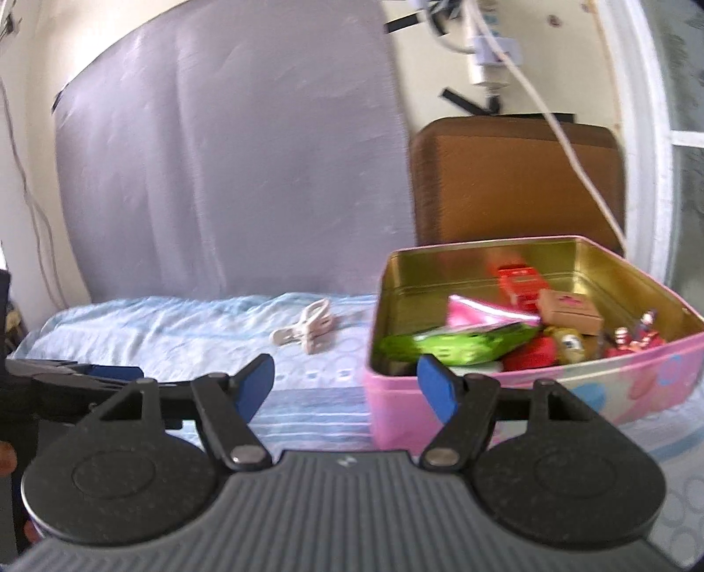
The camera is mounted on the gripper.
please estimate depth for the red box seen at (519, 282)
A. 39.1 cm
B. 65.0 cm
A. 39.1 cm
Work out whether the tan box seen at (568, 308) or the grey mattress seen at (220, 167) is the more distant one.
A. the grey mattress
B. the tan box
A. the grey mattress
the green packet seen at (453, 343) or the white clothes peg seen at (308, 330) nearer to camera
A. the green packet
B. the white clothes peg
A. the green packet
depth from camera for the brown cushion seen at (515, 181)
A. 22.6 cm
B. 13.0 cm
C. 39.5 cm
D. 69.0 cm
C. 39.5 cm
